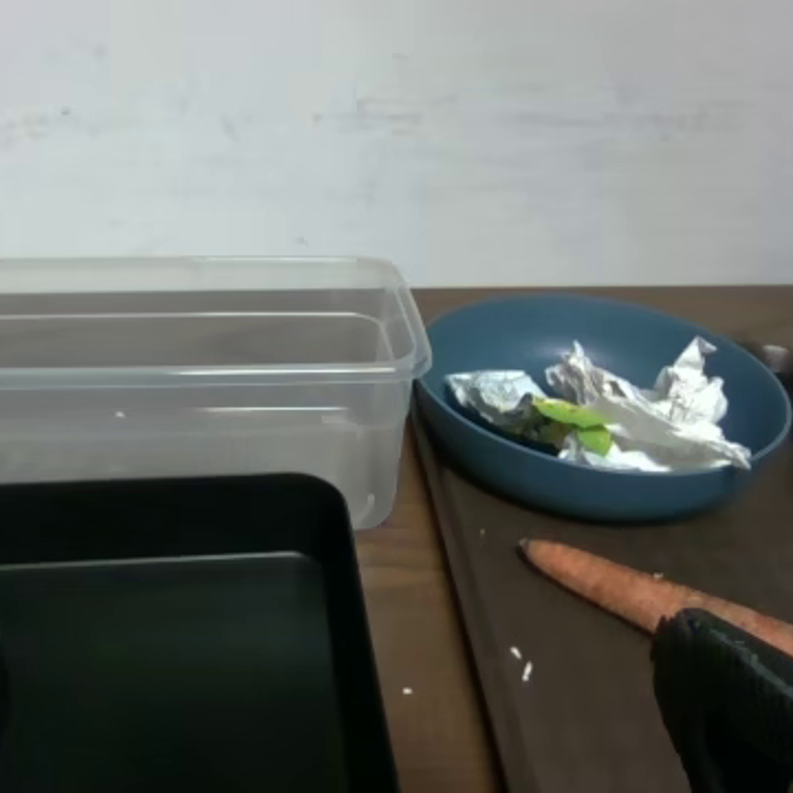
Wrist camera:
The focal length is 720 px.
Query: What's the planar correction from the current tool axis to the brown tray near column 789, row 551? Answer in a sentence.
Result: Aligning the claw with the brown tray near column 789, row 551 in the tool frame takes 22.6 cm right and 14.8 cm down.
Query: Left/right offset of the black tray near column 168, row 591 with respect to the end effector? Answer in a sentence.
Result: Centering the tool tip on the black tray near column 168, row 591 calls for a sideways translation of 7.0 cm left.
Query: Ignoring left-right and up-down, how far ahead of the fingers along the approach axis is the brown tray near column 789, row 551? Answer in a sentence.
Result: Along the tool axis, the brown tray near column 789, row 551 sits beyond the tool tip by 20.7 cm.
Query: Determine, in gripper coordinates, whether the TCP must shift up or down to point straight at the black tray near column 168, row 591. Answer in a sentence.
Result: In the tool frame, pointing straight at the black tray near column 168, row 591 requires the gripper to move down.
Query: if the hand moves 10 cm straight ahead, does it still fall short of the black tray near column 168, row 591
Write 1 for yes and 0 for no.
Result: 1
